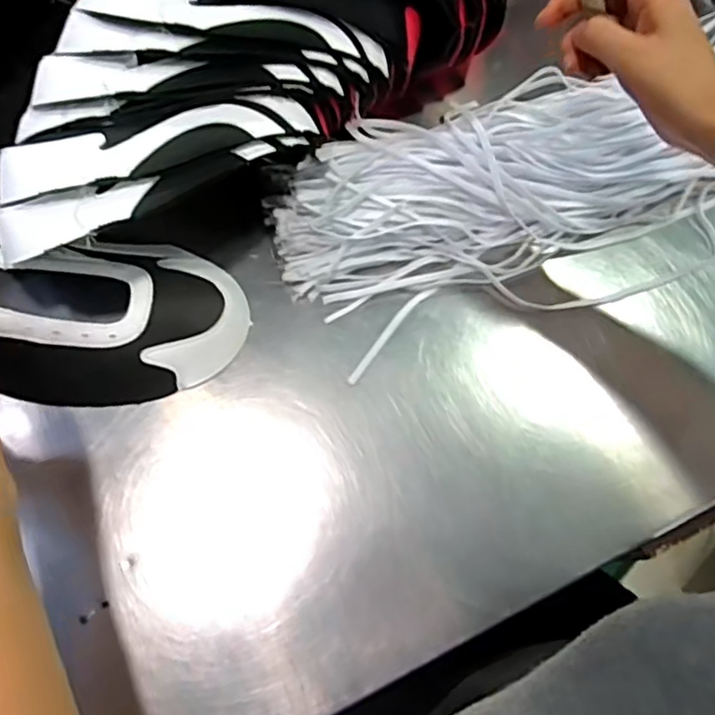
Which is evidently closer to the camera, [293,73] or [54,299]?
[293,73]

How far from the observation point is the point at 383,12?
0.451m

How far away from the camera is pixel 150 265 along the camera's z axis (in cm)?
47.1

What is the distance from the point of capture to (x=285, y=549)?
464 mm

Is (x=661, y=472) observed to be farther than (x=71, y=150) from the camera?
Yes

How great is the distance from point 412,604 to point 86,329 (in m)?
0.295

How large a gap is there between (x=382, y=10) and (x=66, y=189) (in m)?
0.265

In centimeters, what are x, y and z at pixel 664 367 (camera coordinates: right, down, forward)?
(23.7, 0.4, 50.0)

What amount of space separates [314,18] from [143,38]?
124 millimetres

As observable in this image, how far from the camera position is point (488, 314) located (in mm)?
510

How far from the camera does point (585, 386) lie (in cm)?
49.8

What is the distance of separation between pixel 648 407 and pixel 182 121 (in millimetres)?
402

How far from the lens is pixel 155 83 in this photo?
396 mm

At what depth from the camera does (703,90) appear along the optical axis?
1.121 feet

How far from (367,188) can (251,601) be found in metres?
0.312

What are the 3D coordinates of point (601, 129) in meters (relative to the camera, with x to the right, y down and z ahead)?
(0.202, -0.192, 0.508)

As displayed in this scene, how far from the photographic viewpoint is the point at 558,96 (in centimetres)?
54.0

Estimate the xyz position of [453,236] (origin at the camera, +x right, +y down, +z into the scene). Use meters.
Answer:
(0.077, -0.101, 0.505)

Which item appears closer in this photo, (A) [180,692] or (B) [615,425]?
(A) [180,692]

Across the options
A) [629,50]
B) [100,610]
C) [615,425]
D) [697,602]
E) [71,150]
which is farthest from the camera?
[615,425]

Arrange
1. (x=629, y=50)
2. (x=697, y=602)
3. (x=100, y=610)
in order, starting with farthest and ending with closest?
1. (x=100, y=610)
2. (x=629, y=50)
3. (x=697, y=602)

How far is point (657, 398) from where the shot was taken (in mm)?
497

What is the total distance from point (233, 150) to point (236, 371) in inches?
6.58
